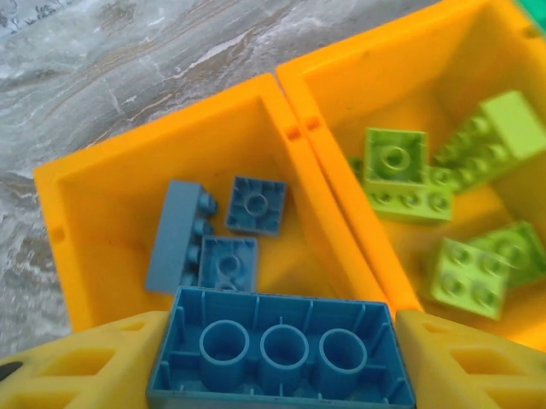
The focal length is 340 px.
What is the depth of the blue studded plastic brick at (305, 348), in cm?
7.9
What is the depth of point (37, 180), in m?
0.149
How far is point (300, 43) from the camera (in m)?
0.252
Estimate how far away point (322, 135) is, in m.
0.146
